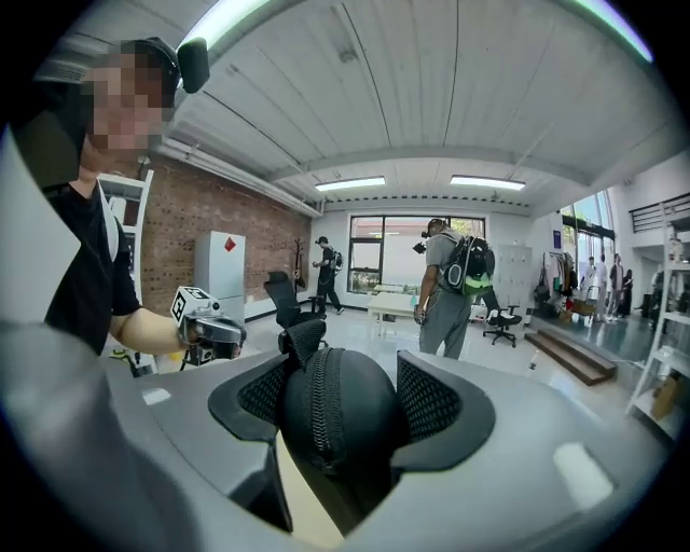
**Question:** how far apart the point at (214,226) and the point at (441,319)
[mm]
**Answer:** That's roughly 3200 mm.

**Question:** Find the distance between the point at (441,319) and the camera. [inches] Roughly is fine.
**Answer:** I'd estimate 46 in.

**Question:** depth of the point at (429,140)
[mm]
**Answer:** 1635 mm or so.

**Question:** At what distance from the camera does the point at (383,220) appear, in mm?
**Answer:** Depth: 4221 mm.

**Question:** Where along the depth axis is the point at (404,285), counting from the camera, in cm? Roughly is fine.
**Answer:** Somewhere near 412 cm.

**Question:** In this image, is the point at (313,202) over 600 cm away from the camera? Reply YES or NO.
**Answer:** NO

